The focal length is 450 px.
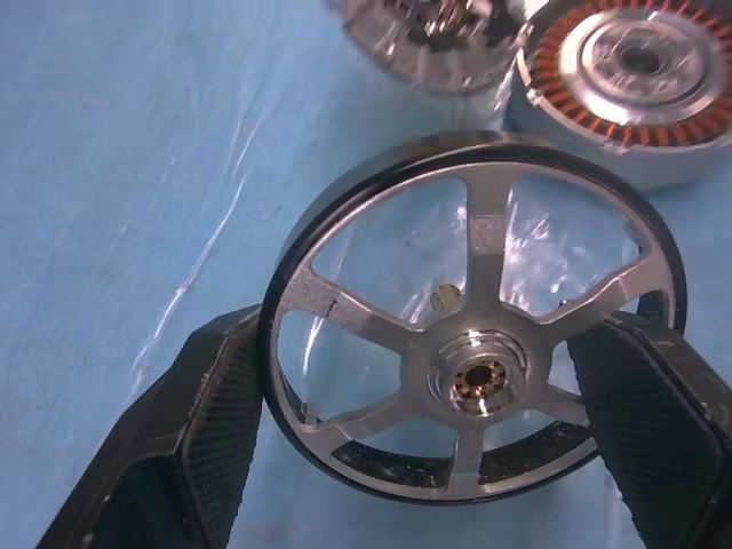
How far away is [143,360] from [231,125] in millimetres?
118

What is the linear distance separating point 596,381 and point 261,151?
17.6 centimetres

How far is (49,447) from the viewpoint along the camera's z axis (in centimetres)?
17.2

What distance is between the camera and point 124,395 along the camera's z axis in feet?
0.583

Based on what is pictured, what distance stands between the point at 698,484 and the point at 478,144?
0.059 metres

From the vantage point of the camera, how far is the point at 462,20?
0.163 meters

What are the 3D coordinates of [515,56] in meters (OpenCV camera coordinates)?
(0.058, -0.087, 0.173)

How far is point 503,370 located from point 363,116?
0.158 metres

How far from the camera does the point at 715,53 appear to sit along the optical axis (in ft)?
0.540

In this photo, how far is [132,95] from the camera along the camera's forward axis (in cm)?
23.7

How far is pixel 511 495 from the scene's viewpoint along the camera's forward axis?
4.12 inches

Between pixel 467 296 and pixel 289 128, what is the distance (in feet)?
0.528

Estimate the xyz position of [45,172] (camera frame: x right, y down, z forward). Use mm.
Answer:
(-163, -55, 226)

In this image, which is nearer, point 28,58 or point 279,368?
point 279,368

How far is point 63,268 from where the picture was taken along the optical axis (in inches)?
8.01

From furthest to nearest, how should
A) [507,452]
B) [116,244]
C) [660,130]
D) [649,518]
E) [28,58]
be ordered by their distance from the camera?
[28,58] → [116,244] → [660,130] → [507,452] → [649,518]

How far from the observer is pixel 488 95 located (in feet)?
0.673

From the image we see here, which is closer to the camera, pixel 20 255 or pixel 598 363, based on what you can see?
pixel 598 363

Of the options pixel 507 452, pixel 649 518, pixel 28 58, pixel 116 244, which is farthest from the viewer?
pixel 28 58

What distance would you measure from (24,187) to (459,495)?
0.813 feet

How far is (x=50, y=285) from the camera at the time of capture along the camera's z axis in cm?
20.1

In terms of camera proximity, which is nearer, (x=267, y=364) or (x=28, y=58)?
(x=267, y=364)

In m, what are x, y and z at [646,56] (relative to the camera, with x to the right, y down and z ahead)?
(0.107, -0.085, 0.168)
